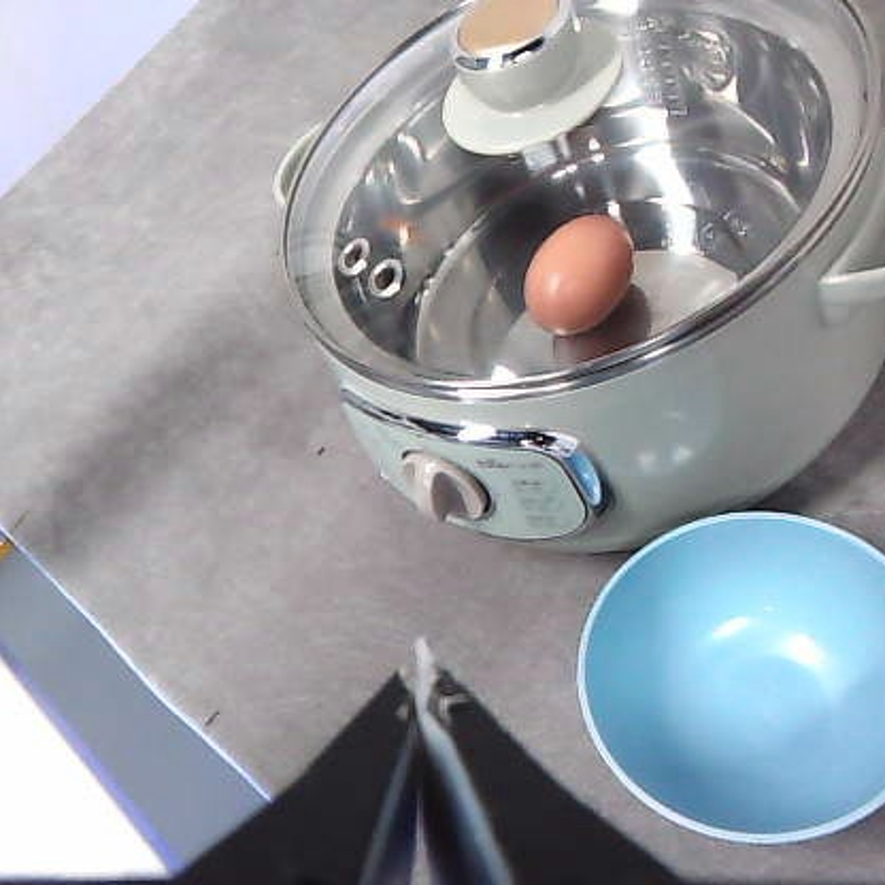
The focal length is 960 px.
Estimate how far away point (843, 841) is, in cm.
34.4
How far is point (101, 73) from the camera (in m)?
1.469
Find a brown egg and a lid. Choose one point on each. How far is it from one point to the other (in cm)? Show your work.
Brown egg: at (579, 271), depth ~ 41.6 cm
Lid: at (726, 147), depth ~ 44.1 cm
Difference across the image ~ 9.4 cm
Depth difference = 44.1 - 41.6 = 2.5 cm
Distance = sqrt(difference across the image**2 + depth difference**2) = sqrt(9.4**2 + 2.5**2) = 9.7 cm
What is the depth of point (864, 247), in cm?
32.9
